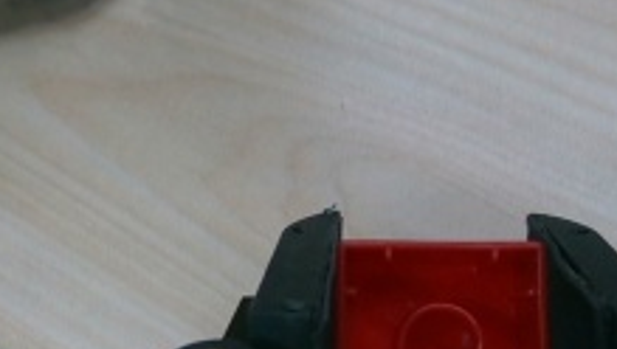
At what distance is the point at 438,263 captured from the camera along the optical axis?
8.9 cm

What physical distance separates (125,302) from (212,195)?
3.3cm

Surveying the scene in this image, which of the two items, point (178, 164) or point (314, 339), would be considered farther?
point (178, 164)

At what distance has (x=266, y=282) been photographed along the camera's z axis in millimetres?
80

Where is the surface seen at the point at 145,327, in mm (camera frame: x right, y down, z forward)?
(-38, 36, 147)

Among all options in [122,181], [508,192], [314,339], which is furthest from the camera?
[122,181]

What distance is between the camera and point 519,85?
0.15 m

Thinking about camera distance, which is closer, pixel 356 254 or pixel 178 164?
pixel 356 254

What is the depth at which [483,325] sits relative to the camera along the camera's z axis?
3.38 inches

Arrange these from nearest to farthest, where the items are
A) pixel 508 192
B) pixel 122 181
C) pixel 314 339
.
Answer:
pixel 314 339, pixel 508 192, pixel 122 181

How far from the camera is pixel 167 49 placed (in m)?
0.17

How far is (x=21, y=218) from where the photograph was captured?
0.16 metres

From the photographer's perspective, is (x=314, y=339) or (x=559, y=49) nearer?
(x=314, y=339)

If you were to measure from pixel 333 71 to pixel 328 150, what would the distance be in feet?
0.07

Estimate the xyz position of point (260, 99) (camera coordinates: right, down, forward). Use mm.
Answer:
(-12, -19, 162)

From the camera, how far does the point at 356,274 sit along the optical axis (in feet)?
0.30

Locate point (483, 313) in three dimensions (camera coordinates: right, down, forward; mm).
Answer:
(26, 20, 86)

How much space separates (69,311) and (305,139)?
7.0 centimetres

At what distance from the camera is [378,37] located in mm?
162

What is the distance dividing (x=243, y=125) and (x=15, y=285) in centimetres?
6.8

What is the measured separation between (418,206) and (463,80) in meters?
0.04

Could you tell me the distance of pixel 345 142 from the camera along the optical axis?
0.15m

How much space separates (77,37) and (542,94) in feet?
0.41
